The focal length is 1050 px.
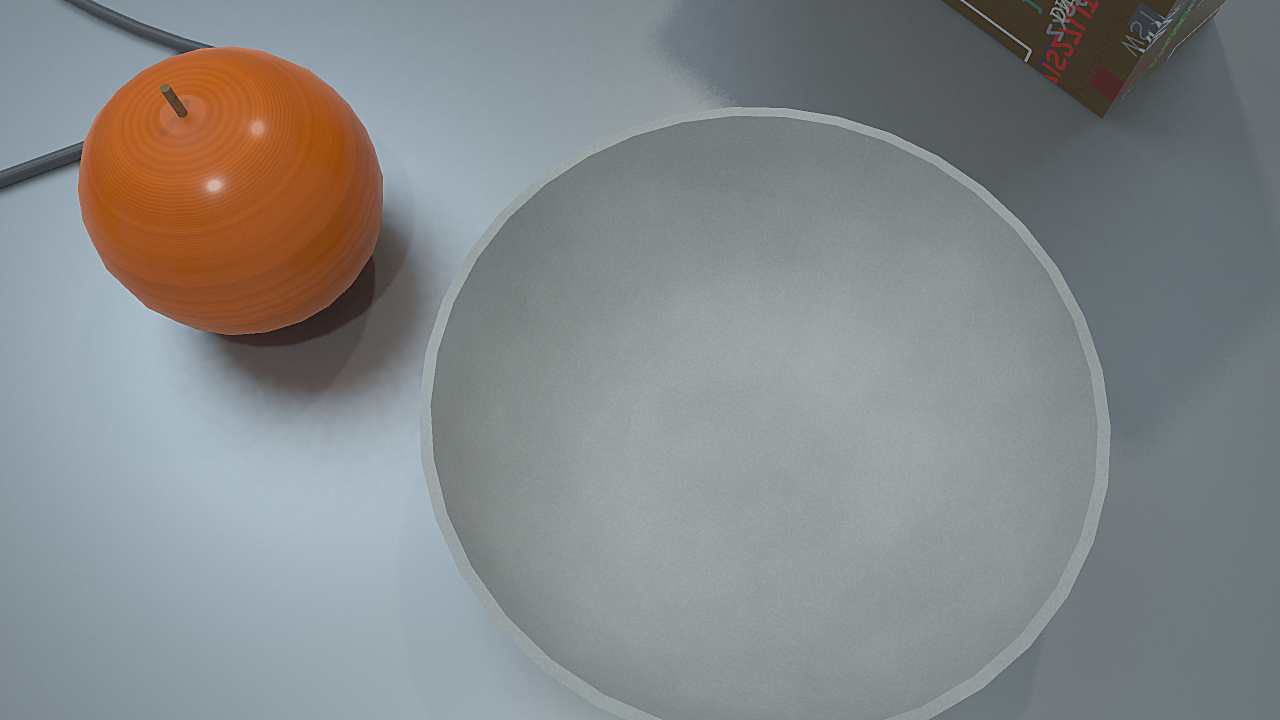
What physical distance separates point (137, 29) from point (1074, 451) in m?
0.332

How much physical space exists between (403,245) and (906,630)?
190 millimetres

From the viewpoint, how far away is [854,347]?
309 mm

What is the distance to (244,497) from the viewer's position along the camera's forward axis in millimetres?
301

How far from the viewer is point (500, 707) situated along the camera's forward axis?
0.906 feet

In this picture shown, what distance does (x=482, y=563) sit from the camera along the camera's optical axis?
0.821 ft

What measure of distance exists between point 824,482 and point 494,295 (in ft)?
0.346

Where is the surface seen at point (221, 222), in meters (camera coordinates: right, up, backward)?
(-0.105, 0.034, -0.262)

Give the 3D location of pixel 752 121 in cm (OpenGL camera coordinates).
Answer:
(3.1, 6.7, -29.3)

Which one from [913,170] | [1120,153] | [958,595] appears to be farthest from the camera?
[1120,153]

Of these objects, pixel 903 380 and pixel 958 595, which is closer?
pixel 958 595

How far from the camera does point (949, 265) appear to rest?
0.294 m

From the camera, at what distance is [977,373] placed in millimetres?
290

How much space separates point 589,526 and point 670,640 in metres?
0.039

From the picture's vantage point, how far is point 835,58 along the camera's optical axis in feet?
1.172

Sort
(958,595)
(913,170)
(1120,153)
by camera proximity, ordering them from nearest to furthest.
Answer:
(958,595) → (913,170) → (1120,153)

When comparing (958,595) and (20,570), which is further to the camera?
(20,570)

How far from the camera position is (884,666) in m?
0.254

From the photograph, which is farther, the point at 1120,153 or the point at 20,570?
the point at 1120,153

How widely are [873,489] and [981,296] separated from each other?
6.1cm

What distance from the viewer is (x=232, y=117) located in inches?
10.42

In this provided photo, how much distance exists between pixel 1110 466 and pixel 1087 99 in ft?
0.410

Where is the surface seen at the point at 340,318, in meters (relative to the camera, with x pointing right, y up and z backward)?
(-0.092, 0.013, -0.323)
